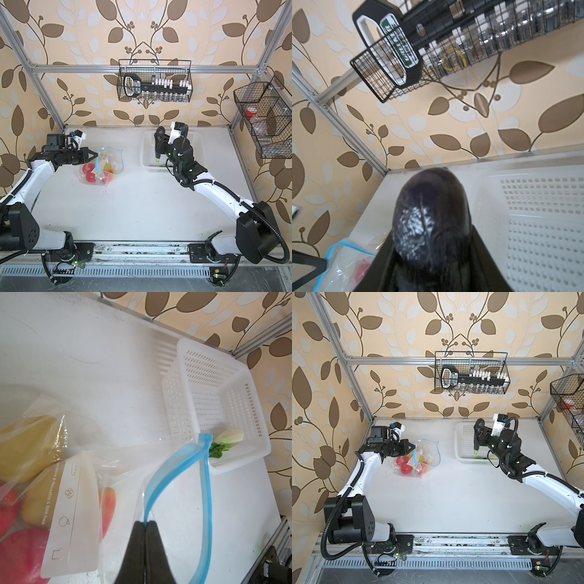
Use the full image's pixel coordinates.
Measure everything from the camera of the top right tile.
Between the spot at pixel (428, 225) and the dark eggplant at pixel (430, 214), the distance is 4 millimetres.
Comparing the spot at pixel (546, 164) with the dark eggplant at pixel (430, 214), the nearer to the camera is the dark eggplant at pixel (430, 214).
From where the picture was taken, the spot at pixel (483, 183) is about 364 millimetres away.
